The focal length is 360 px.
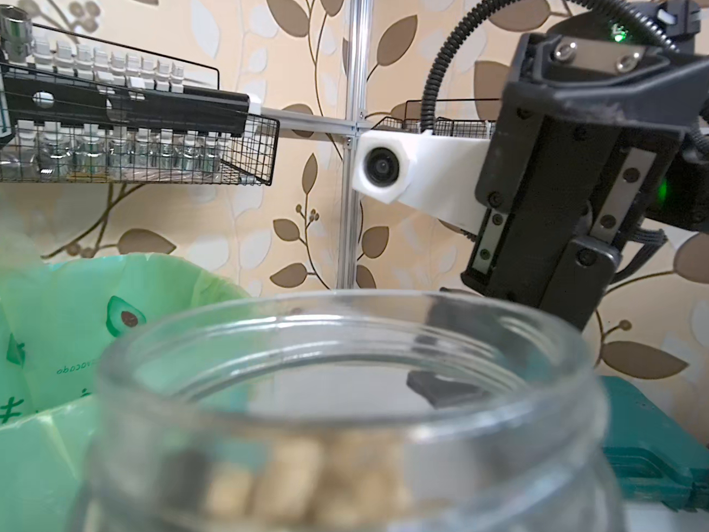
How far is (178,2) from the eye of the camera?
1.666ft

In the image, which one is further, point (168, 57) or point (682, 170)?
point (168, 57)

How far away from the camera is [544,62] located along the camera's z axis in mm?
133

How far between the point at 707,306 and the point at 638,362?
12.7 cm

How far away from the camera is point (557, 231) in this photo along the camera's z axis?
16.0 cm

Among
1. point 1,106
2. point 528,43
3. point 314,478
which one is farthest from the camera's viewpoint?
point 1,106

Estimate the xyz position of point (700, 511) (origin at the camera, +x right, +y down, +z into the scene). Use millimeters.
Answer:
(408, 271, 443)

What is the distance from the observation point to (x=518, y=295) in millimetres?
180

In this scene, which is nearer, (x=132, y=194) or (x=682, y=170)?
(x=682, y=170)

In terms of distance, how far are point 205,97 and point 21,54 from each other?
0.154 metres

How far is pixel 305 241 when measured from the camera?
2.712 ft

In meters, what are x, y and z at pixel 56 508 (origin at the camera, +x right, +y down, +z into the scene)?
(-0.121, 0.091, 0.149)

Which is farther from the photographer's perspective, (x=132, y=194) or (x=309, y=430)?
(x=132, y=194)

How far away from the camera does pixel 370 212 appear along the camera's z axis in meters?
0.893

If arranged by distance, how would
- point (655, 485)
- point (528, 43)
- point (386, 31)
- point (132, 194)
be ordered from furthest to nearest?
point (386, 31) > point (132, 194) > point (655, 485) > point (528, 43)

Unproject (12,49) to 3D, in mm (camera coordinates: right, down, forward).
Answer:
(-271, -161, 275)

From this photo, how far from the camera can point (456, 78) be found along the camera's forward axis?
0.693m

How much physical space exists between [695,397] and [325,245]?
0.715 m

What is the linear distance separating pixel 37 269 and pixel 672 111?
0.377 metres

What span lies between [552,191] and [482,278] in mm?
52

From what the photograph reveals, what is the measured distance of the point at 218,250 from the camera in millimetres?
655

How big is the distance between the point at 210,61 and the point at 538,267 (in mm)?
592

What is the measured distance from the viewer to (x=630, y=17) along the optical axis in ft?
0.469
